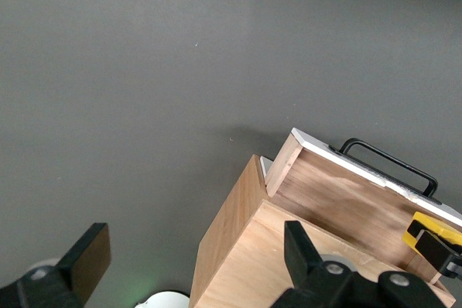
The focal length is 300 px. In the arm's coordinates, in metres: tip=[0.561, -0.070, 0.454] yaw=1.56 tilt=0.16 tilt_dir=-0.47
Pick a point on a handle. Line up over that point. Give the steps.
Handle: at (352, 142)
Where the gripper would land: (227, 107)
Error right in the picture ≈ 0.199 m
Error up in the picture ≈ -0.034 m
Picture right, in the arm's axes = (cos(yaw), sin(yaw)) = (cos(1.56), sin(1.56)) = (0.011, 1.000)
Picture up, in the arm's axes = (-sin(yaw), cos(yaw)) = (-1.000, 0.011)
Move = error right × picture right + error up × picture up = 0.199 × (0.011, 1.000) + (-0.034) × (-1.000, 0.011) = (0.036, 0.199) m
New position = tip + move = (0.561, -0.070) + (0.036, 0.199) = (0.597, 0.129) m
Distance to move = √(0.036² + 0.199²) = 0.202 m
Lined up already (within 0.02 m)? 0.202 ≥ 0.02, so no
